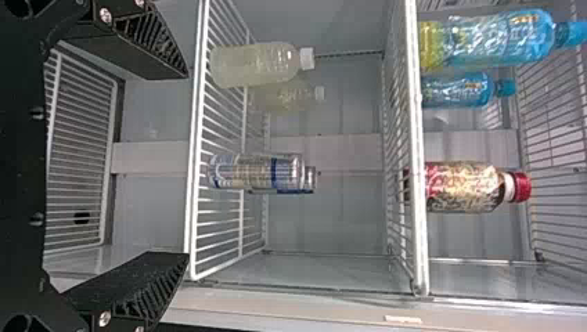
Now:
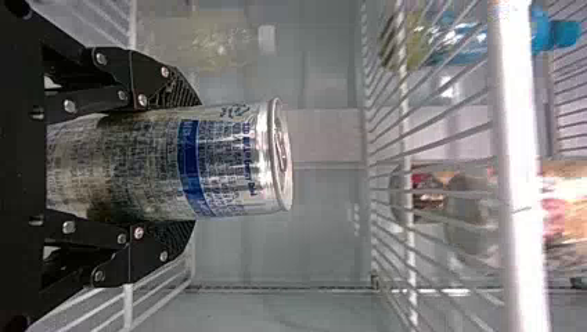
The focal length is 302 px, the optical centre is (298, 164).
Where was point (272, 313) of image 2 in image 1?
[319, 262]
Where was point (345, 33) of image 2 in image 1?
[371, 83]
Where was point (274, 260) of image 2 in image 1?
[320, 237]
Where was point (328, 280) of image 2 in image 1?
[358, 252]
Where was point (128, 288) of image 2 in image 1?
[240, 234]
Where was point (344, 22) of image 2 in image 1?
[370, 75]
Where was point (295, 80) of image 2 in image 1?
[336, 115]
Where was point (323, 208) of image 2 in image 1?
[355, 202]
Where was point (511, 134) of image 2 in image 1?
[413, 147]
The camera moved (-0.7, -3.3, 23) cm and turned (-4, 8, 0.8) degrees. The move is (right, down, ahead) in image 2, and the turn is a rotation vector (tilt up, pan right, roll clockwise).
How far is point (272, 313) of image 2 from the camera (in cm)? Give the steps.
In image 1: (319, 262)
Lens distortion: small
Corrected for the turn = (319, 262) rotated by (4, -8, -0.8) degrees = (278, 239)
Parallax in y = 239 - 313 = -74 px
Pixels from centre = 239 - 164 = 75 px
Depth = (focal length * move down - pixels from centre * move ahead) / parallax = (302 * (-3.3) - 75 * 23) / (-74) = (-996.6 - 1725) / (-74) = -2721.6 / (-74) = 36.8 cm
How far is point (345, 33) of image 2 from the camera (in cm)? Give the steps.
In image 1: (371, 83)
Lens distortion: small
Corrected for the turn = (371, 83) rotated by (4, -8, -0.8) degrees = (327, 61)
Parallax in y = 61 - 33 = 28 px
Pixels from centre = 61 - 164 = -103 px
Depth = (focal length * move down - pixels from centre * move ahead) / parallax = (302 * (-3.3) - (-103) * 23) / 28 = (-996.6 - (-2369)) / 28 = 1372.4 / 28 = 49.0 cm
